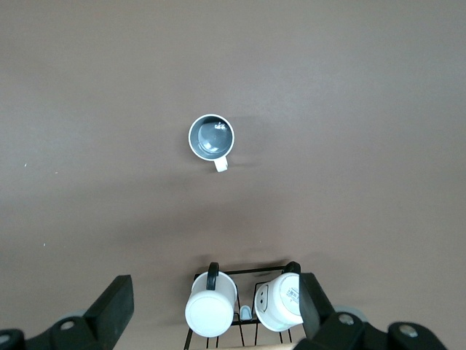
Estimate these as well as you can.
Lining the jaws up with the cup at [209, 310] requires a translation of 32 millimeters left and 216 millimeters down.
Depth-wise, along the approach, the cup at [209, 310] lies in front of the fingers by 312 millimeters.
